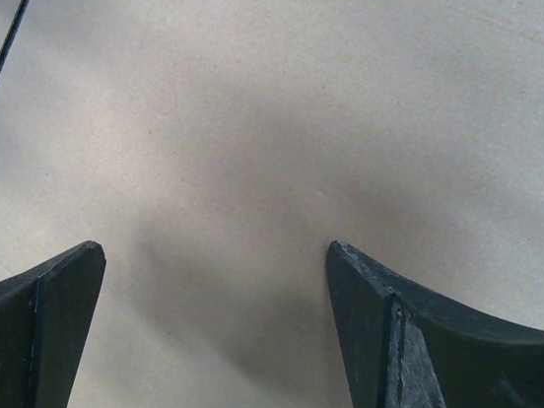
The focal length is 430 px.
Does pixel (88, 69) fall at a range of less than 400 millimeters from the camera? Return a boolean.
True
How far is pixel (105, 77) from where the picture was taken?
Approximately 178 millimeters
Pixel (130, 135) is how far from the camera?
Approximately 175 millimeters
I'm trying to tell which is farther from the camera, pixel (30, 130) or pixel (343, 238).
Pixel (30, 130)
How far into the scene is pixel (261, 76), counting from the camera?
Approximately 162 millimeters
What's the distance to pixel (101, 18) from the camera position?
Approximately 178 millimeters
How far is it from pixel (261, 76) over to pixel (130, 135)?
Approximately 60 millimeters
